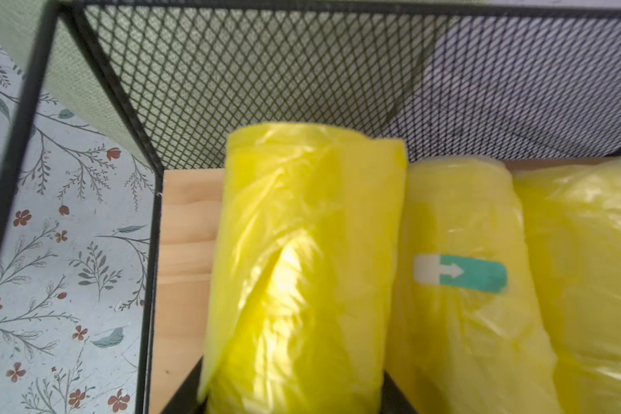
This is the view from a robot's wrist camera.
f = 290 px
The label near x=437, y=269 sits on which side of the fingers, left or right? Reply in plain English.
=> Easy: right.
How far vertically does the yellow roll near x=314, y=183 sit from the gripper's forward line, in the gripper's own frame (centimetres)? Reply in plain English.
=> Go 6.2 centimeters up.
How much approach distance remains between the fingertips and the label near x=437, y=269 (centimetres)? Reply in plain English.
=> 2.1 centimeters or so.
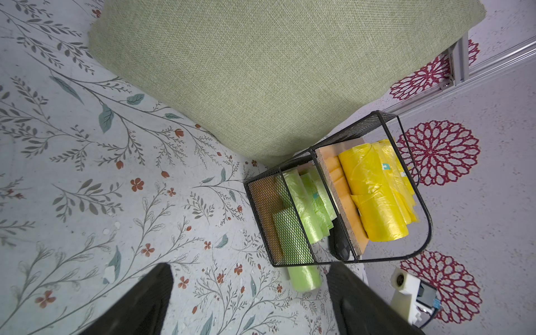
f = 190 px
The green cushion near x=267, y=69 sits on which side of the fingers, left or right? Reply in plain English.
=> Easy: right.
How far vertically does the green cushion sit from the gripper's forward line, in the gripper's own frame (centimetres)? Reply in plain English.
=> Go 8.4 centimeters up.
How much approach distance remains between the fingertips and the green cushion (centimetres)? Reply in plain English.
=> 17.8 centimeters or so.
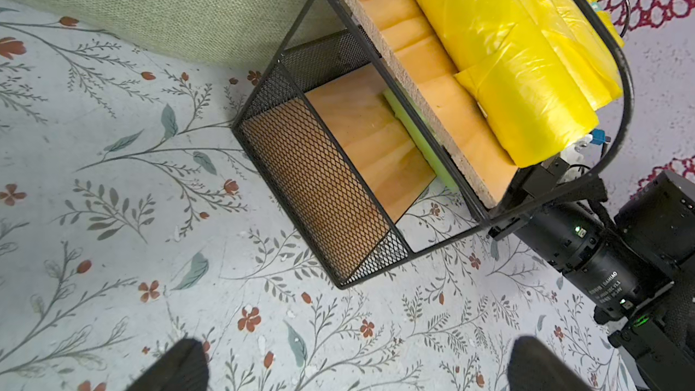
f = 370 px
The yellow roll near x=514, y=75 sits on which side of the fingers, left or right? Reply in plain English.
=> Easy: right.
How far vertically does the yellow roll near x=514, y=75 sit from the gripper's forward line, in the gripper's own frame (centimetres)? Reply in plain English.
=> Go 2.9 centimeters up.
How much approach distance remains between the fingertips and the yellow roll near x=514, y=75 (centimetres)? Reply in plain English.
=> 14.1 centimeters or so.
